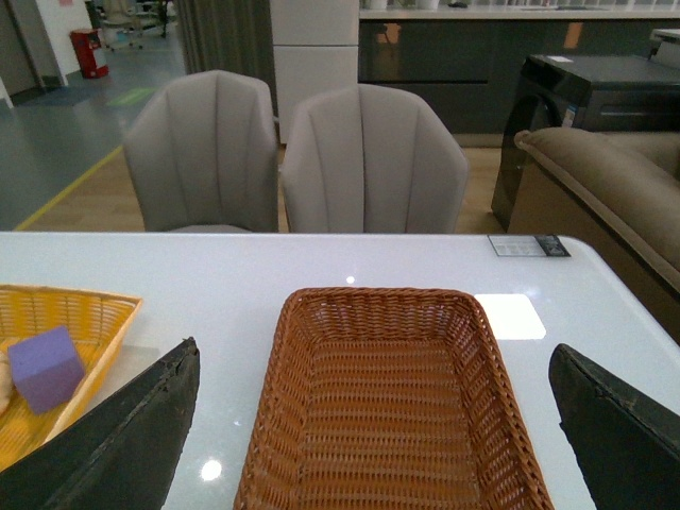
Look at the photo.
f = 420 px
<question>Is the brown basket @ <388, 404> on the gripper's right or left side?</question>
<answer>right</answer>
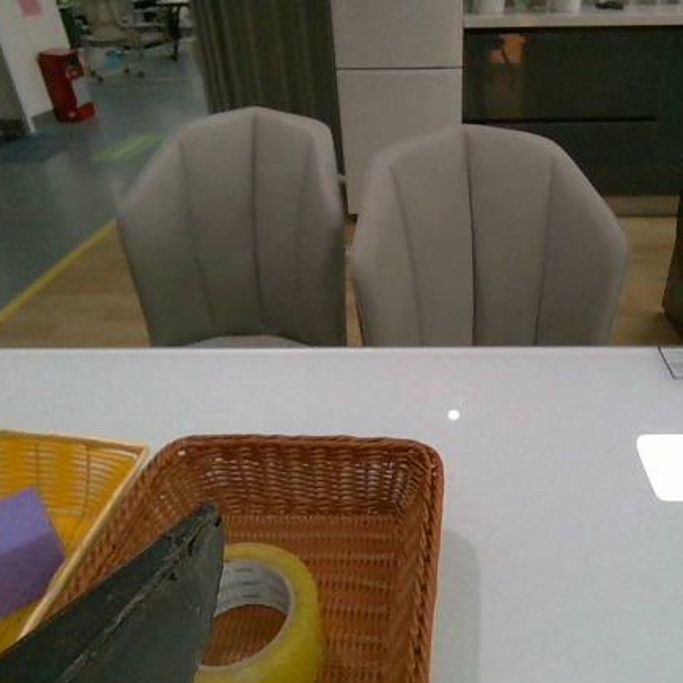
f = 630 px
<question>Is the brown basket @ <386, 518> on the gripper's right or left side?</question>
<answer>left</answer>
